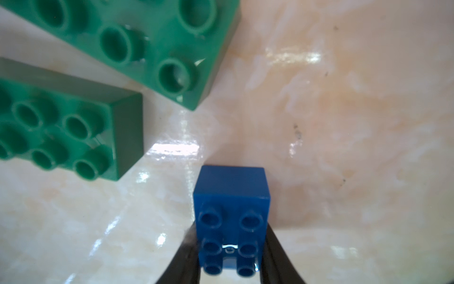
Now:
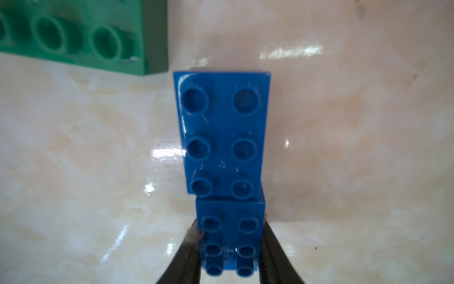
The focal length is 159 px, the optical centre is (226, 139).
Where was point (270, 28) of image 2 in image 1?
[226, 137]
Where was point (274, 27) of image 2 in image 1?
[229, 137]
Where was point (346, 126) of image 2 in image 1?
[291, 208]
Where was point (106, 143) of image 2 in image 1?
[91, 198]
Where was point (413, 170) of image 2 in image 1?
[347, 242]
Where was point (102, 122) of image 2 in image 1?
[87, 183]
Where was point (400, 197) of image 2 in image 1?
[338, 260]
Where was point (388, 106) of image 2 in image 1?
[324, 198]
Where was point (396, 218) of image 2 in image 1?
[336, 274]
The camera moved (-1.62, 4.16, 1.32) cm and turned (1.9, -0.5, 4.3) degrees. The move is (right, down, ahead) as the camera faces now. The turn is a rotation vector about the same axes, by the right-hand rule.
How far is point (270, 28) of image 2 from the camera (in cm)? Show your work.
Same point in image 1: (226, 137)
Lens distortion: small, but non-square pixels can throw off triangulation
Depth by eye: about 6.2 cm
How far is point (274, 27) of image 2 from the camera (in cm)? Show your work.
Same point in image 1: (229, 137)
Lens distortion: small, but non-square pixels can throw off triangulation
Depth by eye: about 6.2 cm
